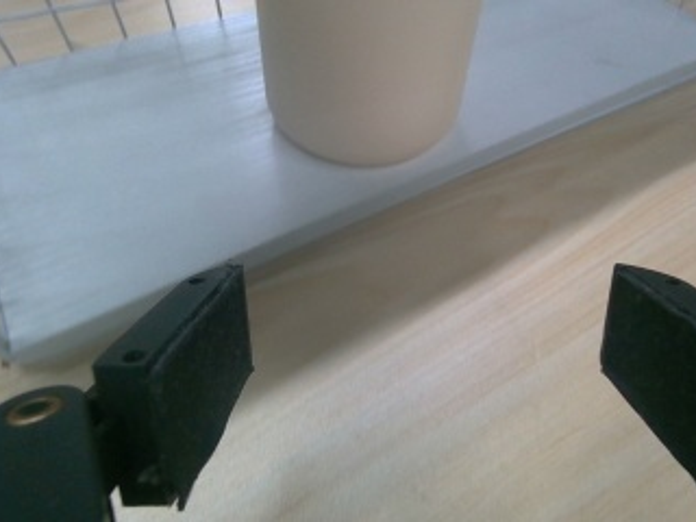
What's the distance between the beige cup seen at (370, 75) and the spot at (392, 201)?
55 mm

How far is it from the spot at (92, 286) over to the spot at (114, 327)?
16 mm

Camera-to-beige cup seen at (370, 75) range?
164 mm

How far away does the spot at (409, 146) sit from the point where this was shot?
195 mm

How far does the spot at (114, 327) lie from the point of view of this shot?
163 mm

